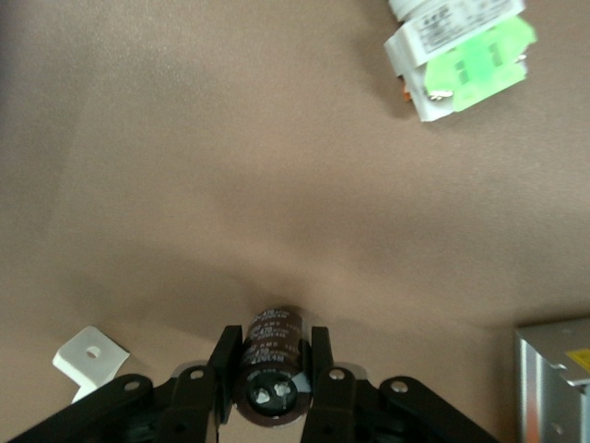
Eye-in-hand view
The scene depth at the white-and-green switch block at (x=461, y=65) is 11.3 centimetres.
The estimated depth of the small black cylindrical capacitor at (x=273, y=355) from the camera is 13.5 centimetres.
Between point (x=252, y=54) and point (x=94, y=353), the one closer to the camera is point (x=252, y=54).
The real-world distance between the small black cylindrical capacitor at (x=273, y=355) and the white-and-green switch block at (x=461, y=65) is approximately 11.9 centimetres.
The photo places point (x=171, y=15) at a depth of 14.0 centimetres.
